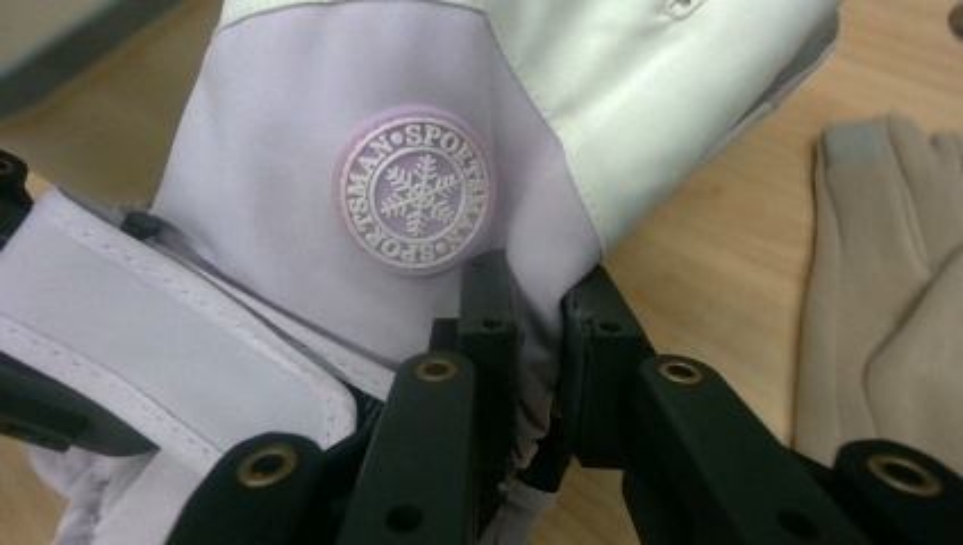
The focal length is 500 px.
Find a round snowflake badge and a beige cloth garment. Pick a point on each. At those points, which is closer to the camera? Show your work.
Round snowflake badge: pixel (416, 191), depth ≈ 9.0 cm
Beige cloth garment: pixel (880, 346), depth ≈ 16.8 cm
Compare the depths: 9.0 < 16.8
Closer to the camera: round snowflake badge
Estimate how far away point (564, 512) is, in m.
0.166
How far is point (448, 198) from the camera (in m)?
0.091
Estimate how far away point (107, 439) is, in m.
0.107
